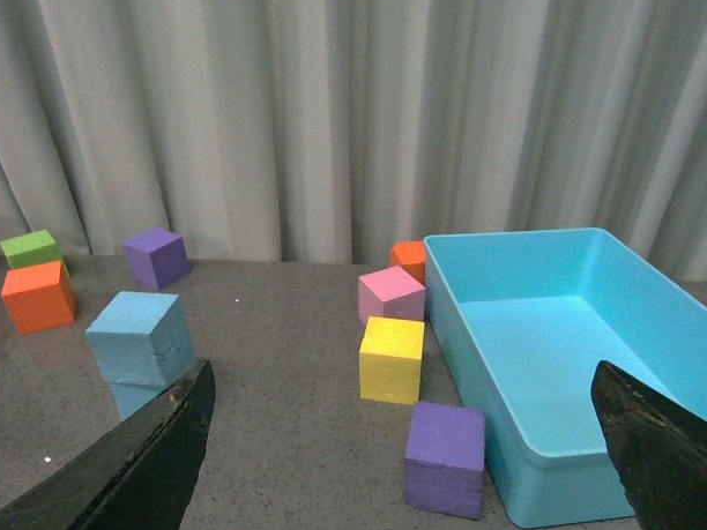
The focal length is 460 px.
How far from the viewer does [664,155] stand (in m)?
0.622

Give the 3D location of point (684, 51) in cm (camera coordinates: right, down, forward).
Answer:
(42.0, -27.2, 57.9)

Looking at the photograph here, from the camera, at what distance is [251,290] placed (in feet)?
2.132

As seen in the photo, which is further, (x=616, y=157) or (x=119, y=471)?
(x=616, y=157)

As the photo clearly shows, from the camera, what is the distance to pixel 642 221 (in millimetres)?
669

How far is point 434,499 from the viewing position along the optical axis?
1.159ft

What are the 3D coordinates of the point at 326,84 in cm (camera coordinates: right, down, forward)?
(-3.4, -22.9, 58.5)

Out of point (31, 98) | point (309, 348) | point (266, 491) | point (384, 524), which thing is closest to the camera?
point (384, 524)

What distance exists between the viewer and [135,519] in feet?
0.231

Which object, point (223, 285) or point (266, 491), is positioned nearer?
point (266, 491)

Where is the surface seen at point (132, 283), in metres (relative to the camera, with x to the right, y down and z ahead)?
(-0.321, 0.027, 0.667)

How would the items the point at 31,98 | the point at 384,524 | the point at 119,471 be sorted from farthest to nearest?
the point at 31,98 > the point at 384,524 > the point at 119,471

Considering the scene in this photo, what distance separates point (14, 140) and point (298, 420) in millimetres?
552

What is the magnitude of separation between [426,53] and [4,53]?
53.2 cm

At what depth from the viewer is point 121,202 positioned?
680 mm

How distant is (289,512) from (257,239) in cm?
43.1

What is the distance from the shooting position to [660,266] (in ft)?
2.406

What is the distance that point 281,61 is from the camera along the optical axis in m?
0.607

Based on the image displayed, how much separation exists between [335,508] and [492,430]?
142mm

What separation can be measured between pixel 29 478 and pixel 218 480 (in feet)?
0.540

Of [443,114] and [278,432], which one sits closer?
[278,432]

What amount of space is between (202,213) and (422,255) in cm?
34.6

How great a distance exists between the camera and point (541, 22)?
0.541m
